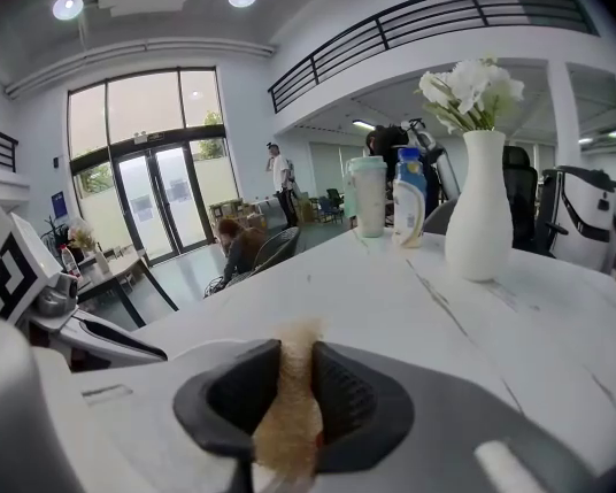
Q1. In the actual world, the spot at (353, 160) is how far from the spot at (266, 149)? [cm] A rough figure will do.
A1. They're about 413 centimetres apart.

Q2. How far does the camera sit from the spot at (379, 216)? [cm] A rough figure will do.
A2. Around 40 centimetres.

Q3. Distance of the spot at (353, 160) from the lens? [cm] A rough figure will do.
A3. The depth is 38 centimetres.

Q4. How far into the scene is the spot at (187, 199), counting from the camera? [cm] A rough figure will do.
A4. It's roughly 320 centimetres from the lens.

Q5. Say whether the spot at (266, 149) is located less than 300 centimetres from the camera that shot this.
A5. nope

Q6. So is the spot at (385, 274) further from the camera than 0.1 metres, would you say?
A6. yep

